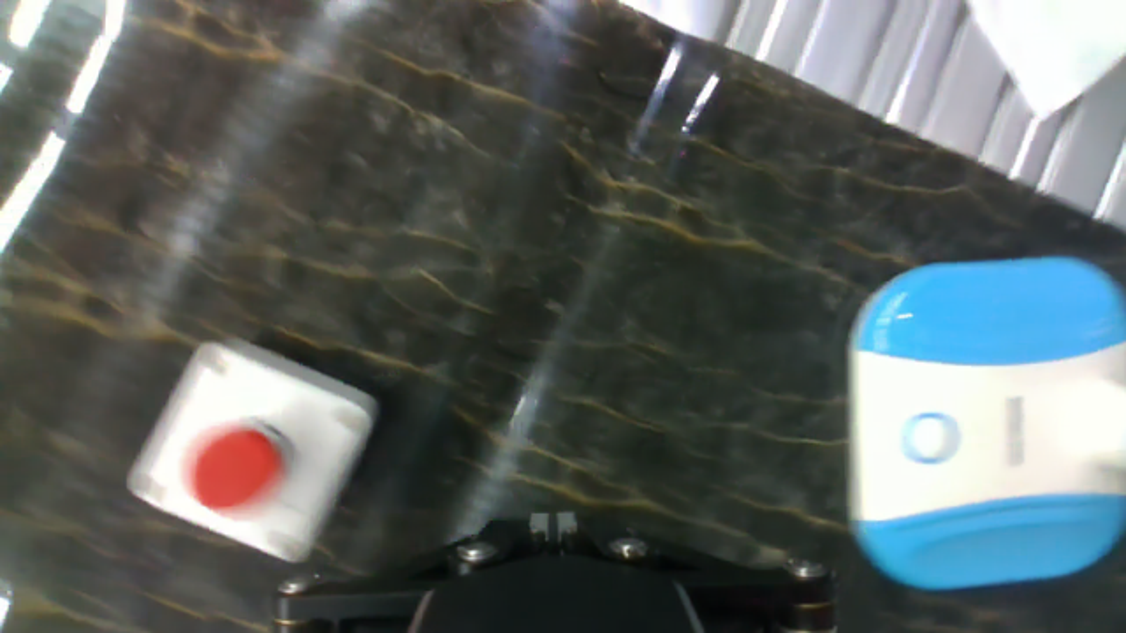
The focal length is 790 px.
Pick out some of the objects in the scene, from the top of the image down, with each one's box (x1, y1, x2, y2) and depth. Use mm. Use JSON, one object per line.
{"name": "blue and white plastic case", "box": [850, 258, 1126, 589], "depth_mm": 411}
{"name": "white box with red button", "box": [128, 341, 377, 561], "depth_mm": 306}

